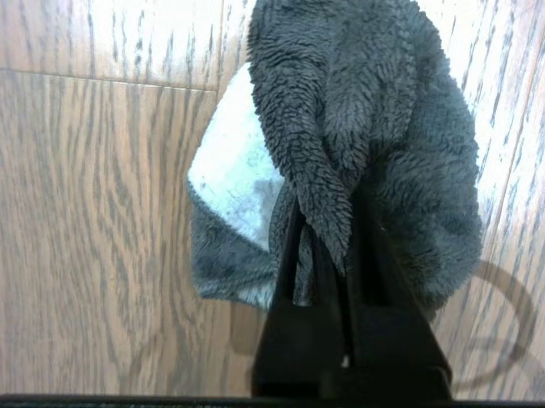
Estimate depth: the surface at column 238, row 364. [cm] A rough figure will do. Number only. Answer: 20
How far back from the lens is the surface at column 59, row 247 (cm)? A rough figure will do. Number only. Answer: 20
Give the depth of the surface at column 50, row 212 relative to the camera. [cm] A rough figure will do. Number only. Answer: 20
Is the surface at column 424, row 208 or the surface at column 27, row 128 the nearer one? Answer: surface at column 424, row 208
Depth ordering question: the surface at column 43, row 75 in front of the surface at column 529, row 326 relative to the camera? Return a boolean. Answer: false
